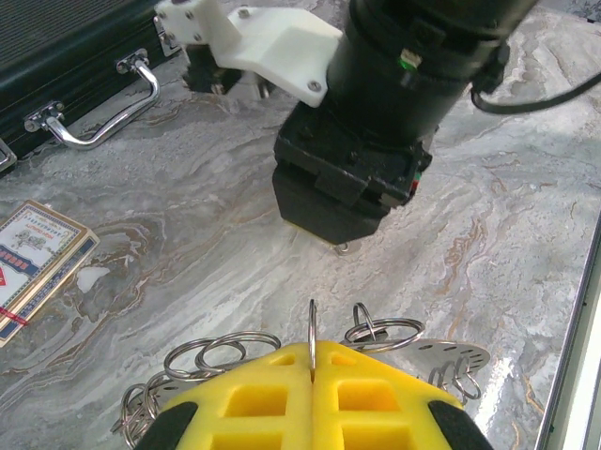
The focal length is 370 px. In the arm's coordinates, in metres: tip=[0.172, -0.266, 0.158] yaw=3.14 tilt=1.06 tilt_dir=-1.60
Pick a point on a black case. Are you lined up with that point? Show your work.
Black case: at (61, 46)
Where the gripper would land if lowered vertically: (302, 429)
Offset right in the image ≈ -0.198 m
Offset up in the image ≈ 0.265 m
Image right, in the arm's axes = (cos(yaw), sin(yaw)) = (cos(3.14), sin(3.14)) = (-1.000, 0.002)
Image up, in the arm's axes = (-sin(yaw), cos(yaw)) = (-0.002, -1.000)
Move = offset right * image right + offset up * image up = -0.198 * (-1.000, 0.002) + 0.265 * (-0.002, -1.000) = (0.197, -0.265) m
Goal = tip + move = (0.172, -0.266) + (0.197, -0.265) = (0.369, -0.531) m
Length of the move = sqrt(0.197^2 + (-0.265)^2) = 0.330 m
Lined up (within 0.02 m)? 0.330 >= 0.02, so no
